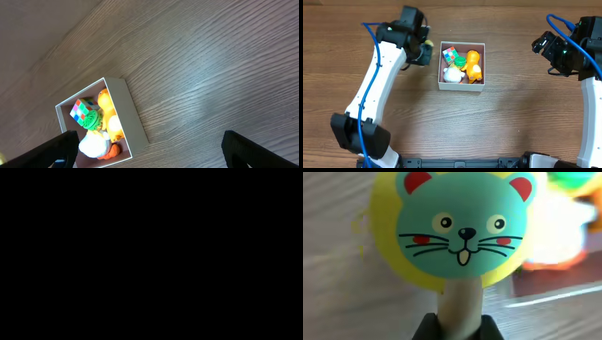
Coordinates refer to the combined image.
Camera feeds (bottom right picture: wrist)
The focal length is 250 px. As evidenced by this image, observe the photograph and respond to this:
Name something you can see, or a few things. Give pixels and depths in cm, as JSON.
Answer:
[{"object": "container", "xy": [597, 286], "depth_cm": 22.0}, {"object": "round yellow toy", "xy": [459, 230], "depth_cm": 7.4}]

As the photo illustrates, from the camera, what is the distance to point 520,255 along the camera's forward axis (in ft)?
0.28

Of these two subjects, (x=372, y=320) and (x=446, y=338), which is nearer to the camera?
(x=446, y=338)

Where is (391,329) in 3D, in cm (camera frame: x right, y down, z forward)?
(-7.4, 8.9, 31.2)

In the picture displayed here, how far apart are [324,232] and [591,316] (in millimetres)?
347

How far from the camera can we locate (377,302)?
0.995 feet

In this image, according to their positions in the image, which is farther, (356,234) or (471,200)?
(356,234)

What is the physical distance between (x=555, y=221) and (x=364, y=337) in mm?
258

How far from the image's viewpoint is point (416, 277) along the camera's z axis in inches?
3.22

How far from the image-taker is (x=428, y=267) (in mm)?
79

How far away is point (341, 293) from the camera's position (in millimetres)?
298

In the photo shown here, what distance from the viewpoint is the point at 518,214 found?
77mm

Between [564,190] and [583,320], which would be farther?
[583,320]

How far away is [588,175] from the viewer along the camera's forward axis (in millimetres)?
206

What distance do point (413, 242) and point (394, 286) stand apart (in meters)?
0.23

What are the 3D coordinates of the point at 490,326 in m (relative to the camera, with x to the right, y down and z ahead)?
(0.012, 0.023, 0.082)

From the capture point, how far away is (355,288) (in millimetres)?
298

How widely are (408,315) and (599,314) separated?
0.25 meters
